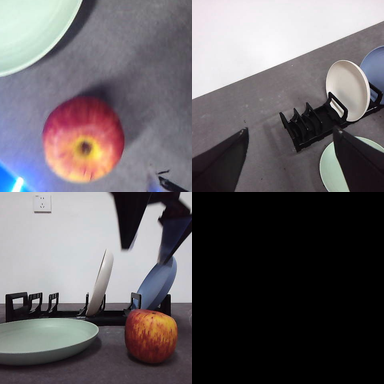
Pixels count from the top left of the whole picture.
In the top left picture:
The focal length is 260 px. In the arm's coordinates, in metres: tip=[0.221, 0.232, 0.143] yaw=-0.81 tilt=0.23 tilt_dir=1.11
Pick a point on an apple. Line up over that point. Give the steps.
Apple: at (84, 138)
Where the gripper would land: (69, 146)
Error right in the image ≈ 0.012 m
Error up in the image ≈ 0.007 m
Image right, in the arm's axes = (cos(yaw), sin(yaw)) = (cos(-0.81), sin(-0.81)) = (0.689, -0.724)
Image up, in the arm's axes = (-sin(yaw), cos(yaw)) = (0.724, 0.689)
Move = error right * image right + error up * image up = 0.012 * (0.689, -0.724) + 0.007 * (0.724, 0.689) = (0.013, -0.004) m
Goal = tip + move = (0.221, 0.232) + (0.013, -0.004) = (0.234, 0.228) m
Length of the move = sqrt(0.013^2 + (-0.004)^2) = 0.014 m
Already lined up (within 0.02 m)? 0.014 < 0.02, so yes
